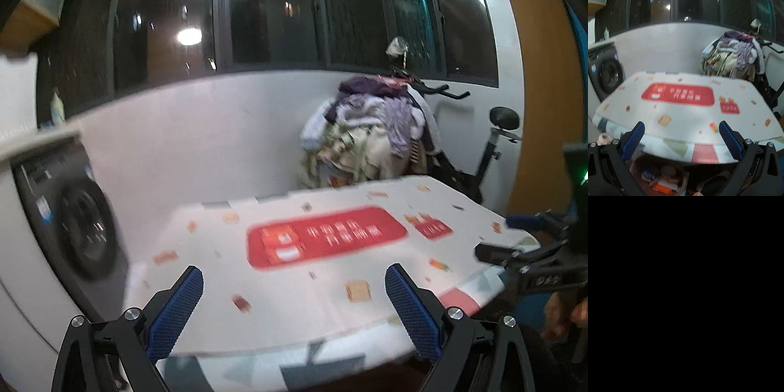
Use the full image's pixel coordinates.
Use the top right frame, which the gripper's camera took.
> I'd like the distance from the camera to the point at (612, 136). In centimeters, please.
26.6 cm
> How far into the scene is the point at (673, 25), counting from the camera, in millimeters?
933 mm
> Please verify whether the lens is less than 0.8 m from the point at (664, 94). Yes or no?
Yes
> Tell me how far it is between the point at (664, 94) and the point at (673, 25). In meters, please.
1.036 m
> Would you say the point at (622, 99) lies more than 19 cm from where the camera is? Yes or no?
Yes
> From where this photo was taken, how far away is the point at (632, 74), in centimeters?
126.7 cm
